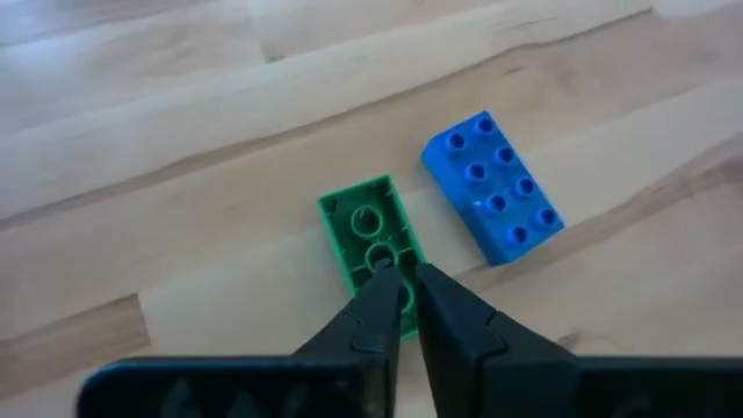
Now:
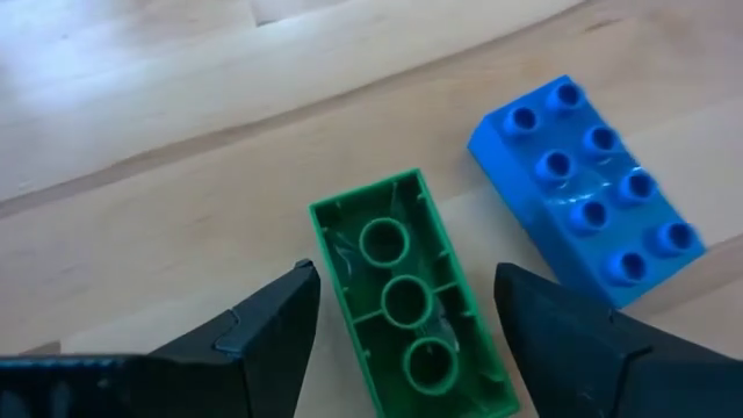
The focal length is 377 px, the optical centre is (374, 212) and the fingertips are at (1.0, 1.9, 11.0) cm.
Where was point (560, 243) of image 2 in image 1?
[477, 220]
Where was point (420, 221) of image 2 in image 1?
[390, 208]
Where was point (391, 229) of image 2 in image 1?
[371, 213]
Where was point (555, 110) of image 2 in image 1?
[477, 136]
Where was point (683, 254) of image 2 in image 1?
[549, 229]
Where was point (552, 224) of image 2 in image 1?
[472, 209]
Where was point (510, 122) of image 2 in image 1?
[448, 143]
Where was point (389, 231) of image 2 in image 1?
[370, 214]
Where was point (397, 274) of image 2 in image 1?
[375, 242]
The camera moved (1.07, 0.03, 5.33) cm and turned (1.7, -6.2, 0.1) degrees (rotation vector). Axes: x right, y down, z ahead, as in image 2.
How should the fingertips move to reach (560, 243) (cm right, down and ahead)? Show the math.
Same point in image 1: (477, 220)
Lens distortion: small
With the camera's turn undone = (477, 220) rotated by (-1.7, 6.2, -0.1) degrees = (523, 231)
Parallax in x = 523 − 560 = -37 px
Pixels from centre = 523 − 374 = 149 px
Depth = (focal length × move right − pixels from centre × move ahead) / parallax = (377 × 1.07 − 149 × 5.33) / (-37) = (403.39 − 794.17) / (-37) = -390.78 / (-37) = 10.6 cm
Right of the camera = (x − centre x) × depth / focal length = (560 − 374) × 10.6 / 377 = 5.2 cm
Down from the camera = (y − centre y) × depth / focal length = (243 − 212) × 10.6 / 377 = 0.9 cm
From the fingertips = (right, down, depth) − fingertips = (5.2, 0.9, 10.6) − (1.0, 1.9, 11.0) = (4.2, -1.0, -0.4) cm
Between the fingers? maybe
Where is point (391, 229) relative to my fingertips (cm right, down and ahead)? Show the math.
Same point in image 1: (371, 213)
Lens distortion: small
With the camera's turn undone = (371, 213) rotated by (-1.7, 6.2, -0.1) degrees = (412, 224)
Parallax in x = 412 − 391 = 21 px
Pixels from centre = 412 − 374 = 38 px
Depth = (focal length × move right − pixels from centre × move ahead) / parallax = (377 × 1.07 − 38 × 5.33) / 21 = (403.39 − 202.54) / 21 = 200.85 / 21 = 9.6 cm
Right of the camera = (x − centre x) × depth / focal length = (391 − 374) × 9.6 / 377 = 0.4 cm
Down from the camera = (y − centre y) × depth / focal length = (229 − 212) × 9.6 / 377 = 0.4 cm
From the fingertips = (right, down, depth) − fingertips = (0.4, 0.4, 9.6) − (1.0, 1.9, 11.0) = (-0.6, -1.5, -1.4) cm
Between the fingers? no
